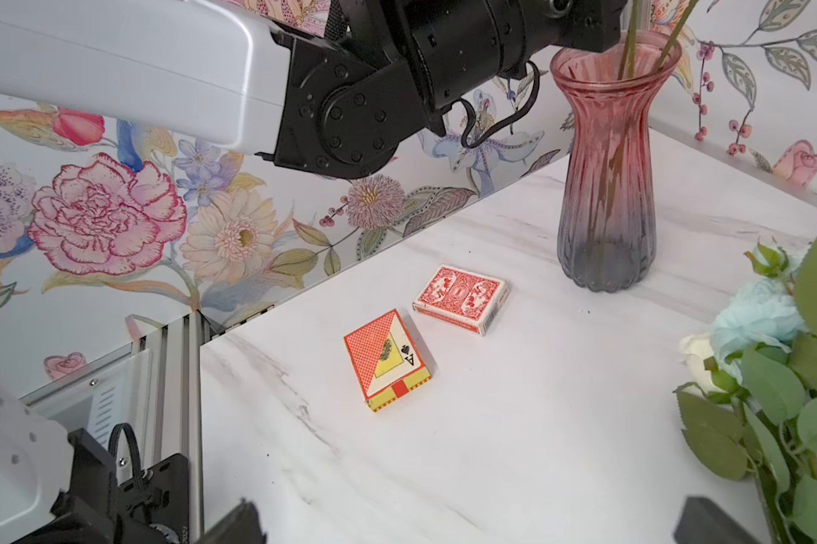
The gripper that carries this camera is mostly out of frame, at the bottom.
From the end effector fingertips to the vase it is three hundred fifty-three millimetres.
